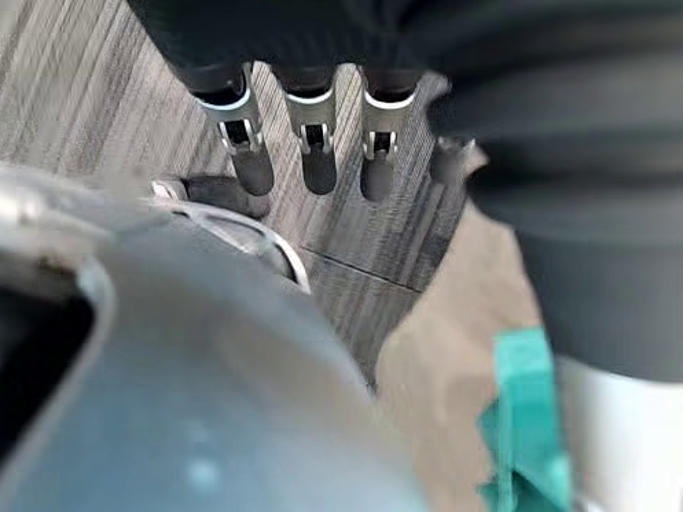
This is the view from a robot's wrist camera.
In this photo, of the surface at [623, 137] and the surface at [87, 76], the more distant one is the surface at [87, 76].
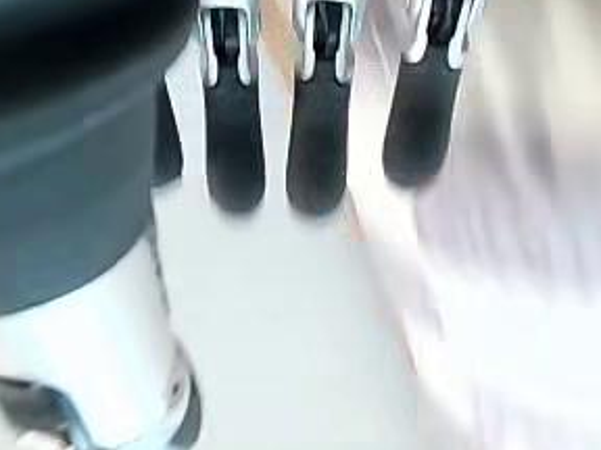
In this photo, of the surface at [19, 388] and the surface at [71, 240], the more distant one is the surface at [19, 388].
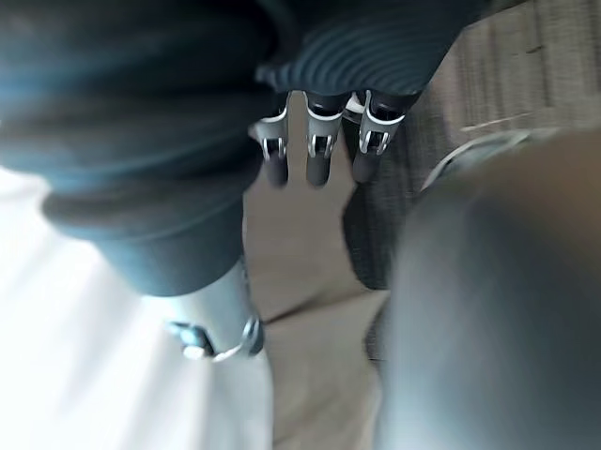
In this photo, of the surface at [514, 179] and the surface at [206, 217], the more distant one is the surface at [514, 179].
